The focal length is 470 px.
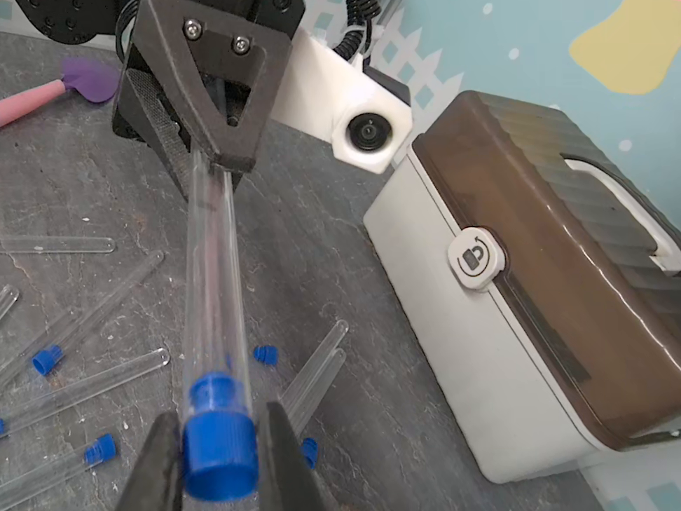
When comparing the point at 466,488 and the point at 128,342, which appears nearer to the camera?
the point at 128,342

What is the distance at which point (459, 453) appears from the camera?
554 millimetres

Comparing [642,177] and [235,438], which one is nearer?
[235,438]

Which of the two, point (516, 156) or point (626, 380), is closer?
point (626, 380)

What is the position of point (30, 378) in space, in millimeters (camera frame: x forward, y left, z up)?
(342, 245, -94)

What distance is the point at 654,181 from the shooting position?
0.61 metres

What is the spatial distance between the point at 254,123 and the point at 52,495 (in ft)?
1.00

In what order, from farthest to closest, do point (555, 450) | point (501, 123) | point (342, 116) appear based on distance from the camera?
point (501, 123) > point (555, 450) > point (342, 116)

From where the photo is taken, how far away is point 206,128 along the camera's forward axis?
0.484 feet

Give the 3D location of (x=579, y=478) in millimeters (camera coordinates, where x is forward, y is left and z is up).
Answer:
(629, -239, -215)

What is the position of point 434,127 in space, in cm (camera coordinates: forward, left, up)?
(57.3, -10.2, 13.9)

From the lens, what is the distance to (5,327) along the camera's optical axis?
34.7 centimetres

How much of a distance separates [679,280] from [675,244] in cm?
6.0

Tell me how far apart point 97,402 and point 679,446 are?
580 mm

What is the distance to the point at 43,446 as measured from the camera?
326mm

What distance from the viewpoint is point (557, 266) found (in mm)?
480

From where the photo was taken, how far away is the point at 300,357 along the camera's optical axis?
1.660 feet

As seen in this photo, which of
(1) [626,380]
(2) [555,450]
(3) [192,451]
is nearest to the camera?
(3) [192,451]

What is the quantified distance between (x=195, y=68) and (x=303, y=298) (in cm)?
40.9

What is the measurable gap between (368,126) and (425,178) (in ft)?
1.17

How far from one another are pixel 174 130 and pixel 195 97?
0.091 feet

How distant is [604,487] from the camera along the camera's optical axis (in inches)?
26.14

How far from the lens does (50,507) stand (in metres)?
0.31
